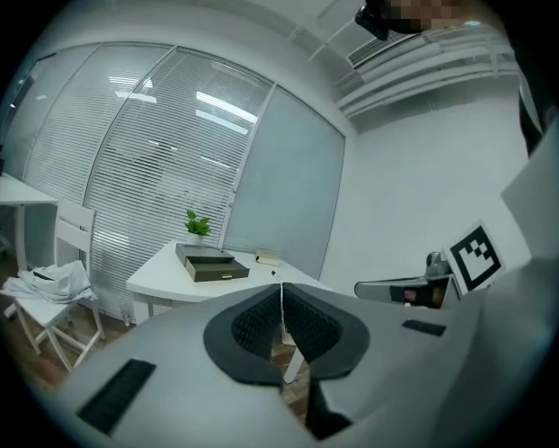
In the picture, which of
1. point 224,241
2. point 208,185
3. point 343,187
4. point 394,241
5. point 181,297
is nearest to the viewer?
point 181,297

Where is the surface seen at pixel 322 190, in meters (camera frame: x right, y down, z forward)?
(0.440, -0.349, 1.338)

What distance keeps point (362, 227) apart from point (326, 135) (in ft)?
3.633

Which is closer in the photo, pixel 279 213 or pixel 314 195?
pixel 279 213

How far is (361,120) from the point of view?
5.244 feet

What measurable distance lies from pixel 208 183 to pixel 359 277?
1538 millimetres

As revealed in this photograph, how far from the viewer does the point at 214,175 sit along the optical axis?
0.854 m

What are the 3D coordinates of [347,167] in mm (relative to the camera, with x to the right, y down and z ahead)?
(849, -707, 1517)

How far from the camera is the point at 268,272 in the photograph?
0.698 metres

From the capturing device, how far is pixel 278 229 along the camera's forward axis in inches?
44.38

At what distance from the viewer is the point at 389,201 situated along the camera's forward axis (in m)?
1.145

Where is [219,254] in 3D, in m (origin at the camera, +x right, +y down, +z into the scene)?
(-0.287, 0.145, 0.615)

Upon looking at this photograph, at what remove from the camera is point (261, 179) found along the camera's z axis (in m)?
1.028

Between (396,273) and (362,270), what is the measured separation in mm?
325

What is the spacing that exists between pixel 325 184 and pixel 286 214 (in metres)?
0.583

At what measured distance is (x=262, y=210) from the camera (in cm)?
105.0

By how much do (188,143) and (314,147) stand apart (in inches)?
45.03

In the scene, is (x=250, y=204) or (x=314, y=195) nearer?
(x=250, y=204)

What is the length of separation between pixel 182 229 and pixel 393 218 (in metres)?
1.765

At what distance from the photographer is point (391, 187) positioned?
115.3 cm

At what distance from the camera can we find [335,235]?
142.3 cm

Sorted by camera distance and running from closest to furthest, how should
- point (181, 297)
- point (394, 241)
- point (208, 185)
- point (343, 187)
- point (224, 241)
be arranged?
point (181, 297), point (208, 185), point (224, 241), point (394, 241), point (343, 187)
